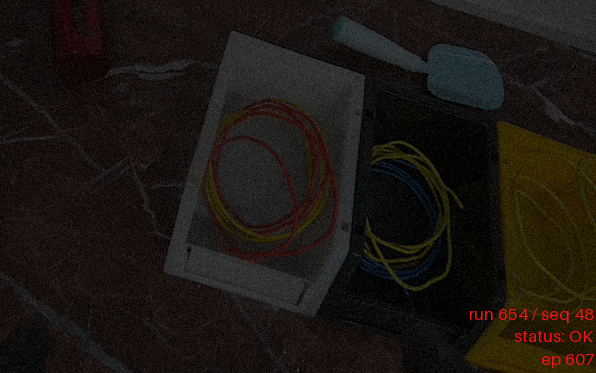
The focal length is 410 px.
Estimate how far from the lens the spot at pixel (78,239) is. 316 mm
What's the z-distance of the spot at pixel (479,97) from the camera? 480 mm
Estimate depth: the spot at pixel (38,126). 322 mm
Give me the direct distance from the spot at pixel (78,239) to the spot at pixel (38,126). 101 mm
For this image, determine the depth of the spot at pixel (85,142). 334 mm
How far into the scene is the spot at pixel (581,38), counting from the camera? 608 mm
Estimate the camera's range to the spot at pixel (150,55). 375 mm
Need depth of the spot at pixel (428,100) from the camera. 370 mm
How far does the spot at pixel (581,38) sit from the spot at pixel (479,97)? 244 mm
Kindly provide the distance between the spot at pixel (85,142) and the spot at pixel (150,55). 104 mm
